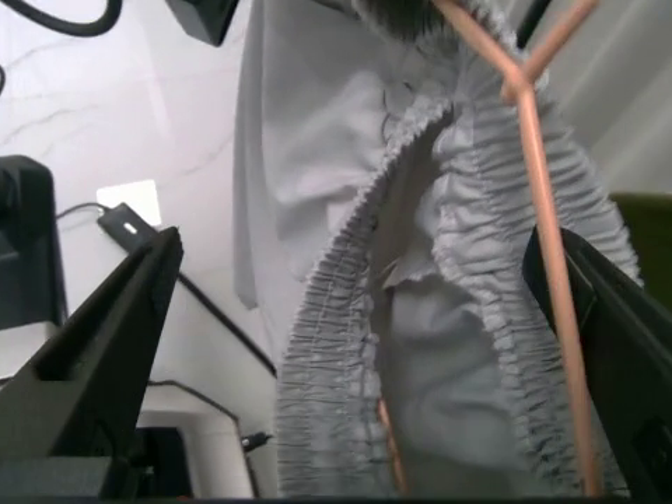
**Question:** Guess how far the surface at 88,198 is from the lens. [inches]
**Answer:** It's about 51.7 inches away.

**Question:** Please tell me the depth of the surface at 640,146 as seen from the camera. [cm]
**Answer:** 116.9 centimetres from the camera.

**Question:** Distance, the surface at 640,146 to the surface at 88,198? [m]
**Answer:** That's roughly 1.525 metres.

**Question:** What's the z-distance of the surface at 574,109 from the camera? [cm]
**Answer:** 129.0 centimetres or so.

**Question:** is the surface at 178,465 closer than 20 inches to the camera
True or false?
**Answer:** false

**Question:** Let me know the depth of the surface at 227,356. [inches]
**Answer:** Looks like 46.1 inches.

